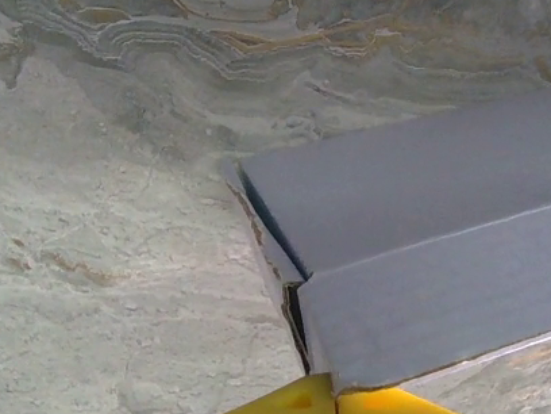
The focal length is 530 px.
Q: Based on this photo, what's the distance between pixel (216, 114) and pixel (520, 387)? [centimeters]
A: 24.7 centimeters
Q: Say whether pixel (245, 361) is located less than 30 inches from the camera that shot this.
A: Yes
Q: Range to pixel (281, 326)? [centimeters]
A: 26.2 centimeters
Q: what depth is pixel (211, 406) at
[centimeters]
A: 27.2 centimeters
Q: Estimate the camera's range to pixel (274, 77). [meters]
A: 0.219 meters
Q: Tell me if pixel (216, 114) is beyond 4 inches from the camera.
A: Yes
